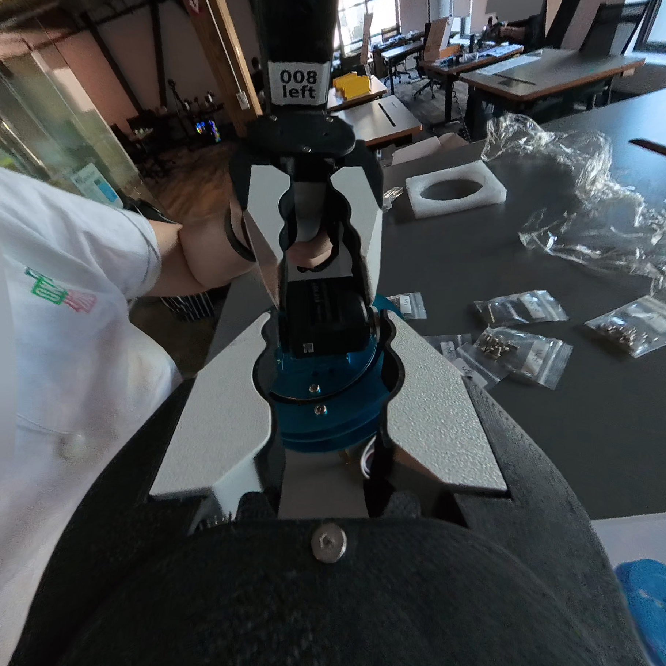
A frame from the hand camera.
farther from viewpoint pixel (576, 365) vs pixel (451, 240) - Pixel (451, 240)
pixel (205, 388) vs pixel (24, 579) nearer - Pixel (205, 388)
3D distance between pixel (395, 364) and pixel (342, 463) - 141 millimetres
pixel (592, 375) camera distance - 210 millimetres
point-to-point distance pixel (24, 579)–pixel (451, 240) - 462 millimetres
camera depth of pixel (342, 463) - 211 millimetres
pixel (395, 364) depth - 99 millimetres
